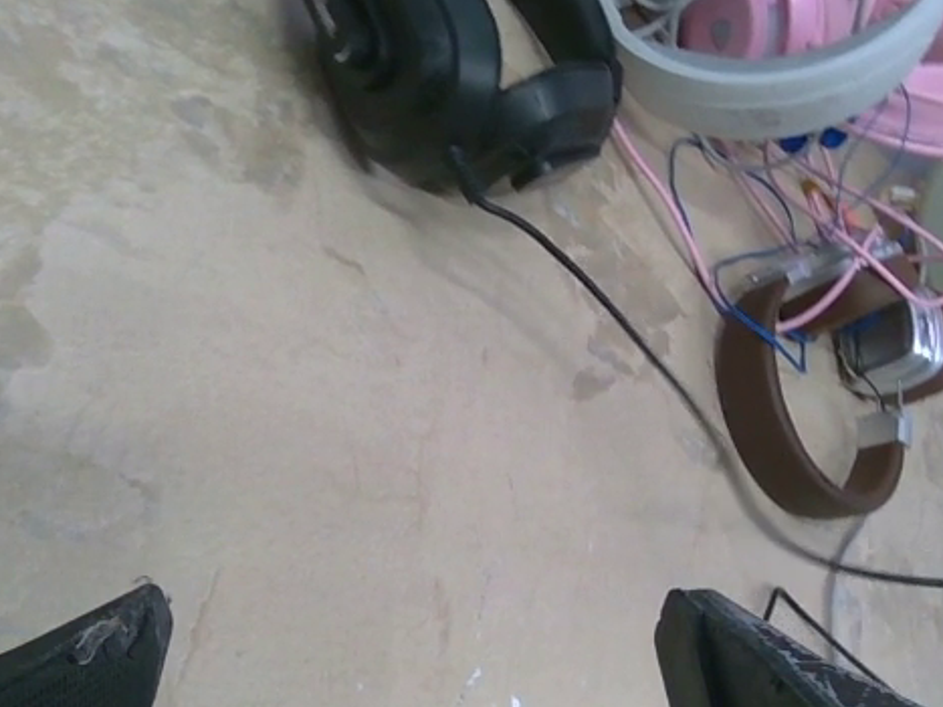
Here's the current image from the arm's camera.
[request] Would a gripper entering from the right border of the photo reach the white plastic headband at (723, 97) sooner than one entering from the left border?
A. no
B. yes
[reply] B.
[request] To give the white plastic headband at (723, 97) more sideways clearance from the black headphones at (408, 33), which way should the white plastic headband at (723, 97) be slid in the image, right or left?
A. left
B. right
[reply] B.
